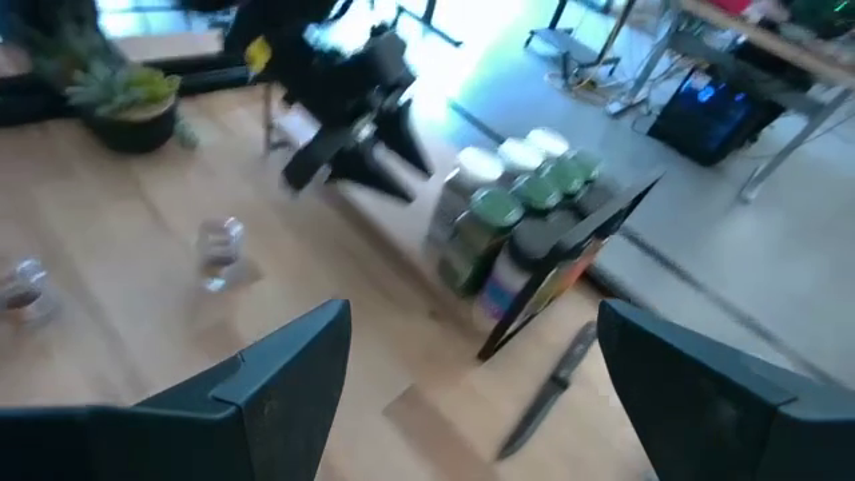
Which gripper-frame move puts the fingers right at the dark knife at 556,385?
A) 0.112 m to the right, 0.236 m down and 0.265 m forward B) 0.112 m to the left, 0.236 m down and 0.265 m forward C) 0.112 m to the left, 0.236 m up and 0.265 m forward D) 0.112 m to the right, 0.236 m up and 0.265 m forward
-> A) 0.112 m to the right, 0.236 m down and 0.265 m forward
How far must the arm move sideways so the gripper is aligned with the white-lidded jar at 478,169?
A) 0.029 m to the right B) 0.029 m to the left
-> A) 0.029 m to the right
Lateral offset direction of the green lid at 536,191 relative to the TCP: left or right?
A) right B) left
-> A) right
